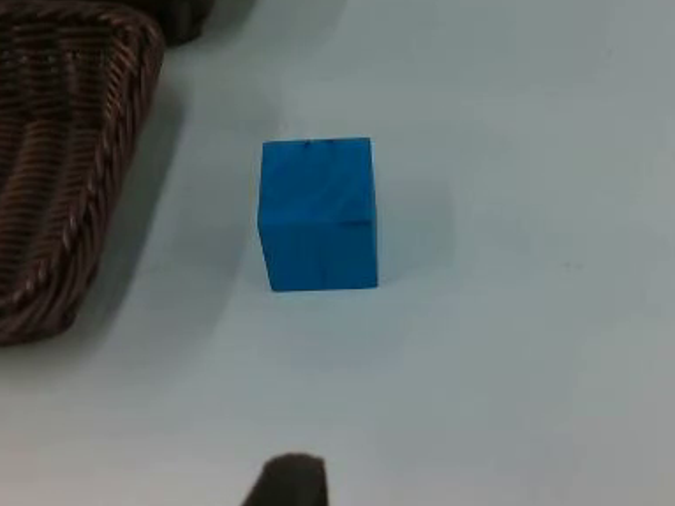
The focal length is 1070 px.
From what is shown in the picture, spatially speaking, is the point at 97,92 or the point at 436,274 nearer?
the point at 436,274

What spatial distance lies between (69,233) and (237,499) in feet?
0.411

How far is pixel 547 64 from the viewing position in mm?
569

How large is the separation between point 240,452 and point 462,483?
9.0 centimetres

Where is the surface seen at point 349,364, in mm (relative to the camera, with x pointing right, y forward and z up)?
(5, 461, -48)

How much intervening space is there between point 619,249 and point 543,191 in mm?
49

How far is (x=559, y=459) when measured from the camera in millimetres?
425

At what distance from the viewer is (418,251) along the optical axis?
0.497 metres

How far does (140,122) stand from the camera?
483 millimetres

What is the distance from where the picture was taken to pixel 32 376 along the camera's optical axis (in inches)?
18.51

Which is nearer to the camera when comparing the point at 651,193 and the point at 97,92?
the point at 651,193

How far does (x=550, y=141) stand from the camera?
53.3cm

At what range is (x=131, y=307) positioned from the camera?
489 millimetres

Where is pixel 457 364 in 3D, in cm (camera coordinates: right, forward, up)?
(5.1, 45.7, -4.7)

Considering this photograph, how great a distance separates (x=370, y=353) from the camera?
1.521ft

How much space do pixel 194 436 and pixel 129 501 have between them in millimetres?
36

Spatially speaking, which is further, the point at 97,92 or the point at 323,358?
the point at 97,92

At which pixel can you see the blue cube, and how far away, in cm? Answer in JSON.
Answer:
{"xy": [319, 214], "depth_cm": 45.2}
